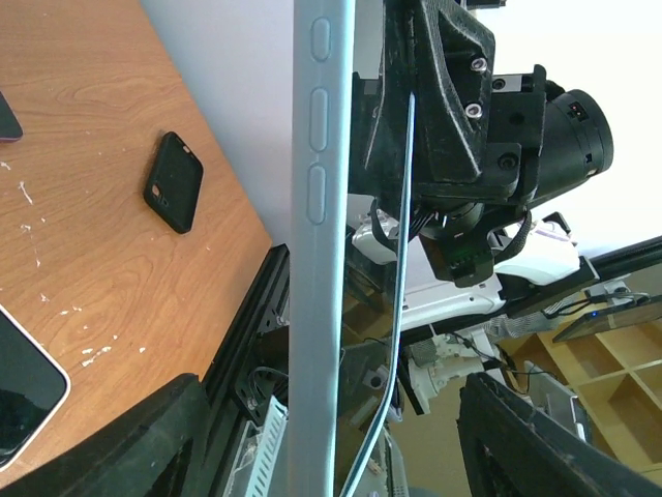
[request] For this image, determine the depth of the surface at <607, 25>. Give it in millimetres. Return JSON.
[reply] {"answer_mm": 641}
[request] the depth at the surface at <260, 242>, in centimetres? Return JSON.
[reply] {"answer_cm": 74.1}
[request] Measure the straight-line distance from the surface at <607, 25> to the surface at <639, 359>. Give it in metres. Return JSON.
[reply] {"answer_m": 4.206}
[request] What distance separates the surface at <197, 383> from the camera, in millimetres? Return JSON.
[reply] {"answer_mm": 88}
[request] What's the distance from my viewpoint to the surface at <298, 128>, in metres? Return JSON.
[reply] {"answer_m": 0.078}
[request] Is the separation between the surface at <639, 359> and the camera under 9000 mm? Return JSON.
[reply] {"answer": true}
